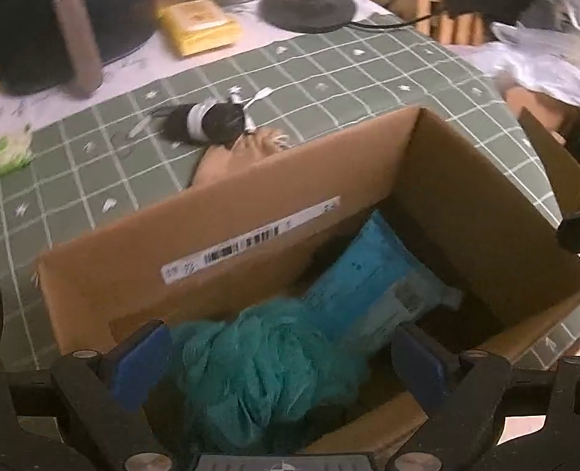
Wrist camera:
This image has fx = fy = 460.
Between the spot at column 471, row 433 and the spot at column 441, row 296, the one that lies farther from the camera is the spot at column 441, row 296.
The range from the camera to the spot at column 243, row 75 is 55.8 cm.
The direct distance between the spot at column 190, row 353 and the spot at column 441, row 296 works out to 17.3 cm.
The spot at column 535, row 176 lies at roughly 48.1 cm from the camera.
